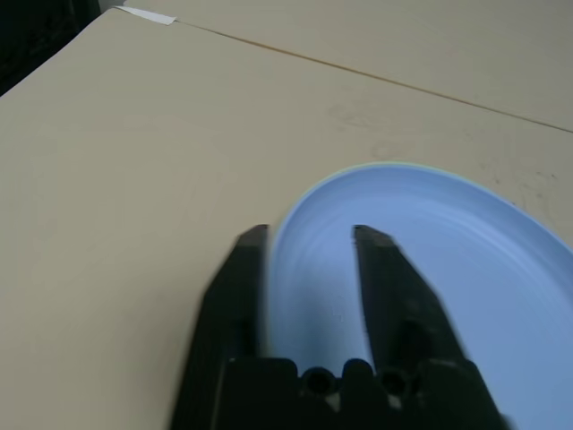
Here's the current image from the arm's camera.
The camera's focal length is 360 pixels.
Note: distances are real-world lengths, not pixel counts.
Question: how far pixel (221, 303) from pixel (265, 31)
Answer: Approximately 35.1 cm

Question: Work out how far pixel (302, 24) is from the camera's viewpoint.
Answer: Approximately 38.8 cm

Question: Guess how far pixel (37, 246) is from the lens.
Answer: Approximately 18.5 cm

Question: Looking at this photo, what's the depth of pixel (98, 151)?
Answer: Approximately 23.2 cm

